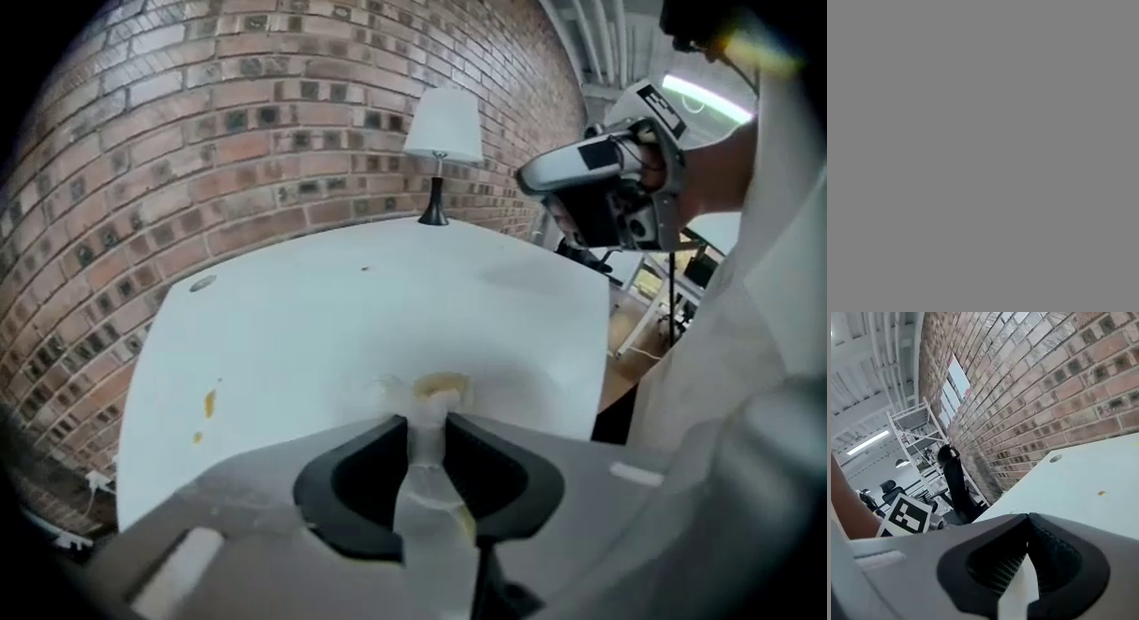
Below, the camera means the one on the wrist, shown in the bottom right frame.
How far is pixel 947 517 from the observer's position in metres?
1.563

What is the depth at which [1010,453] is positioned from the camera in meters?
0.983

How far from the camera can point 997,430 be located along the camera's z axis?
950 mm

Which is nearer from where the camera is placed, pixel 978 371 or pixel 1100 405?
pixel 1100 405

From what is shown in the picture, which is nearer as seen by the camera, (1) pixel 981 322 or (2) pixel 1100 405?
(2) pixel 1100 405

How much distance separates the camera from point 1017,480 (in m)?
1.125

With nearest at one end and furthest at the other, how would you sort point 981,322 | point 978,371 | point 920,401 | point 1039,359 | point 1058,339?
point 1058,339 → point 1039,359 → point 981,322 → point 978,371 → point 920,401

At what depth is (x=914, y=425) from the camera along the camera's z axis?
261.9 centimetres

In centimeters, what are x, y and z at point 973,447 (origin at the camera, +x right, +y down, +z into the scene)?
(-12.2, -19.5, 151.8)

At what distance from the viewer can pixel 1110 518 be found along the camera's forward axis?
0.168m

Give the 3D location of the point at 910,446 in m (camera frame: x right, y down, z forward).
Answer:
(-1.090, -0.254, 2.038)

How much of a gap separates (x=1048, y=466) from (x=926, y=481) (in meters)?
1.979

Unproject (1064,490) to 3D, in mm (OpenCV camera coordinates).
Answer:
(196, 68, 319)

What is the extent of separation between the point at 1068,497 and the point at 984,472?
143.0cm

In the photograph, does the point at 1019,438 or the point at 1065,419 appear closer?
the point at 1065,419

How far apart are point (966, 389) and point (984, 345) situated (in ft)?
1.348

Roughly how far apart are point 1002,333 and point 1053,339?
0.274 meters

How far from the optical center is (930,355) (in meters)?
1.264

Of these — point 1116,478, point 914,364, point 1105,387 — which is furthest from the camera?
point 914,364

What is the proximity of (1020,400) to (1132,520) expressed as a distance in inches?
25.55

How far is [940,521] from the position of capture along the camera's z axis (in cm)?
24.5

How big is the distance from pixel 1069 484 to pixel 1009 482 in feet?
3.171

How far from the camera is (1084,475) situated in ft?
1.022
